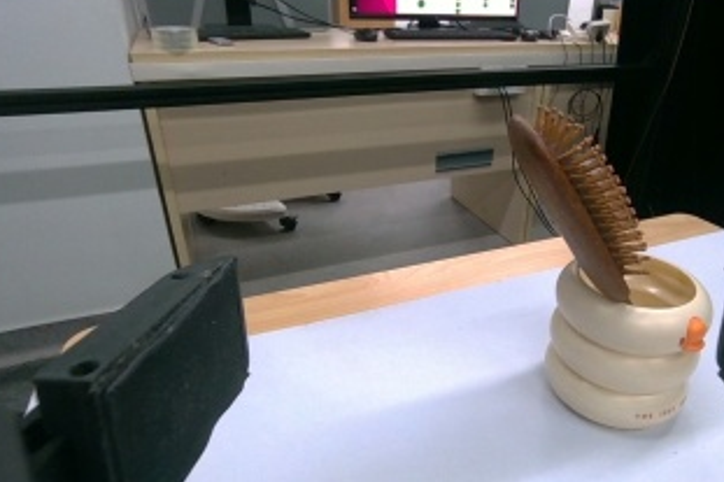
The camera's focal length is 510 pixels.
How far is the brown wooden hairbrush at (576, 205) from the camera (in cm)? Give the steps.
Physical span ≈ 4.3 cm
Edges: (553, 220), (618, 180)
Apparent span = √((618 - 553)² + (220 - 180)²) = 76 px
Depth = focal length · physical span / apparent span = 510 · 4.3 / 76 = 28.9 cm
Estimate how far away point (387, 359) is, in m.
0.416
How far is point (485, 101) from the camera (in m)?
1.579
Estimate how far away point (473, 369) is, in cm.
40.9
